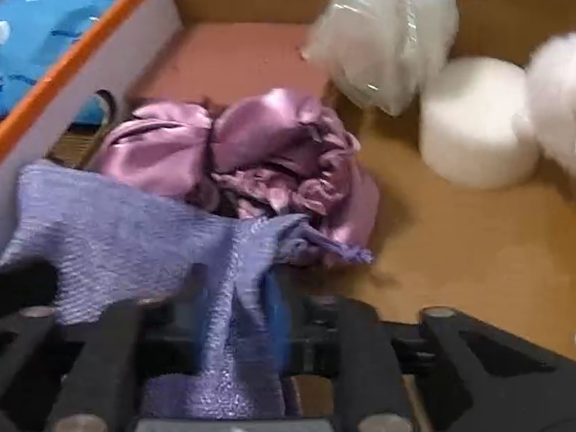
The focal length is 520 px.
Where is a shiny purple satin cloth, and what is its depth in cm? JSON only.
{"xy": [255, 153], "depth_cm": 18.9}
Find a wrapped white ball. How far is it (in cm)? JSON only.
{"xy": [388, 35], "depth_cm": 19.5}
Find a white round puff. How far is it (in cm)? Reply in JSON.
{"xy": [479, 132], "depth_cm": 19.5}
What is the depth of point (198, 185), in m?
0.199
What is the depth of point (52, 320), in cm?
8.8
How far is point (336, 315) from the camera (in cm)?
9.9
